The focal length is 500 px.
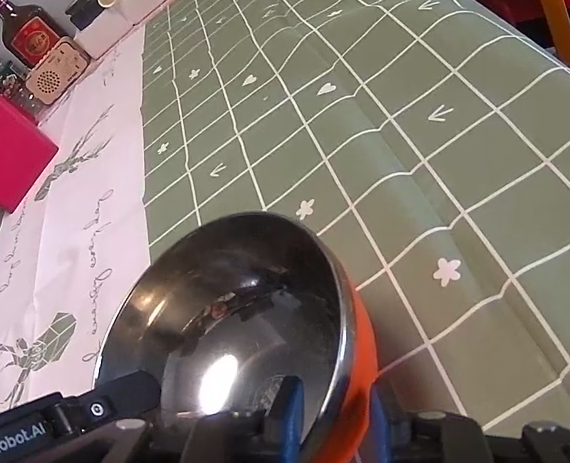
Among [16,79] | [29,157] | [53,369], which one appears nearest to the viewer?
[53,369]

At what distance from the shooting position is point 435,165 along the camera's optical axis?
263 millimetres

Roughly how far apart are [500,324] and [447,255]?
0.044m

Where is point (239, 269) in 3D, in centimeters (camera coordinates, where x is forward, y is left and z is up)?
(20.6, 1.8, -1.5)

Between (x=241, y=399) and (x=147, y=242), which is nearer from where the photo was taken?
(x=241, y=399)

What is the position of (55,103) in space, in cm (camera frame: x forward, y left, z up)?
(82.1, 40.6, 22.9)

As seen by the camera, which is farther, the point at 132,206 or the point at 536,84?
the point at 132,206

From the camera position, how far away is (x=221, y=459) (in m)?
0.076

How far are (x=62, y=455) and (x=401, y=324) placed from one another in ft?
0.567

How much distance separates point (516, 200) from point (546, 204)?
0.049 feet

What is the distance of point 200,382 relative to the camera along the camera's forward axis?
200 mm

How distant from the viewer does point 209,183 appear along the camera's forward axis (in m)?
0.377

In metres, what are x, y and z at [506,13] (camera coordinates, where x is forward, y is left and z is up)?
(0.712, -0.343, 0.357)

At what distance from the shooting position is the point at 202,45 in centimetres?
55.5

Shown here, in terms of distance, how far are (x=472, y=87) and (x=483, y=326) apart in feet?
0.488

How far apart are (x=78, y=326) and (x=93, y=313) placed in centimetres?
2.0

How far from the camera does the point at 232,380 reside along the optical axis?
7.68 inches

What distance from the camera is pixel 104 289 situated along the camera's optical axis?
38.3cm

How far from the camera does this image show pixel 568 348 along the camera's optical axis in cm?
17.2

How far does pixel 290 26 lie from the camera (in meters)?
0.451

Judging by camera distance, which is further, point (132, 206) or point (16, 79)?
point (16, 79)

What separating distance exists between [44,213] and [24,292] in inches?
4.28

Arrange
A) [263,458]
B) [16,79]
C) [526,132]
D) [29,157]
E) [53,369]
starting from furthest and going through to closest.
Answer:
[16,79], [29,157], [53,369], [526,132], [263,458]
